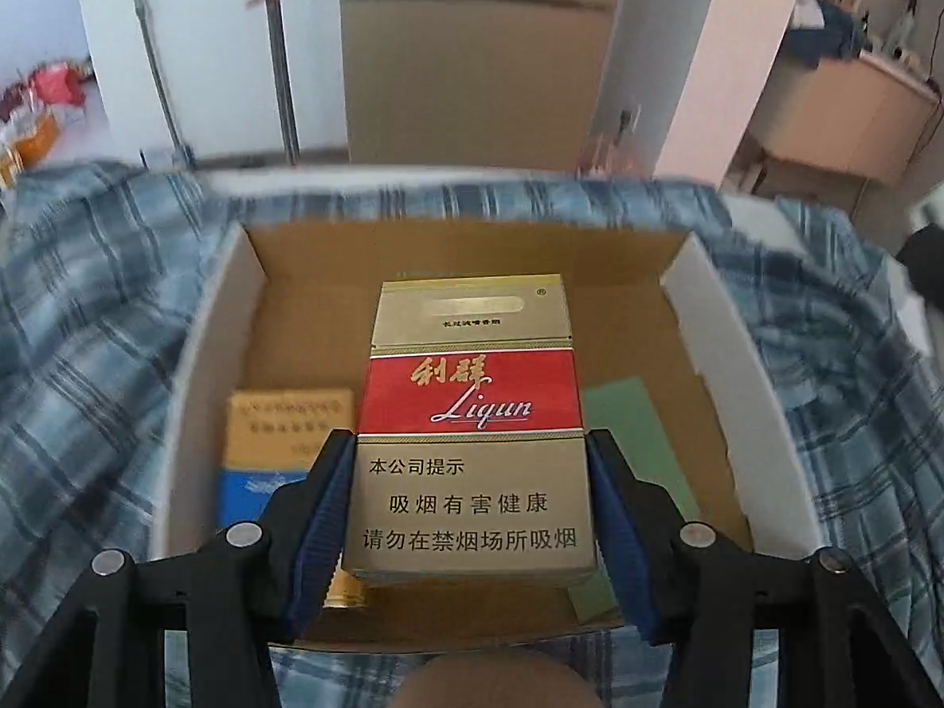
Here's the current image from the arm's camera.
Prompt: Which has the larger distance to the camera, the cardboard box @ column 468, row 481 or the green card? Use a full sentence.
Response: Comparing how far the cardboard box @ column 468, row 481 and the green card are from the camera, the farther is the green card.

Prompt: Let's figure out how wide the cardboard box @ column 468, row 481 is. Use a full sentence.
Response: The width across the cardboard box @ column 468, row 481 works out to 0.054 m.

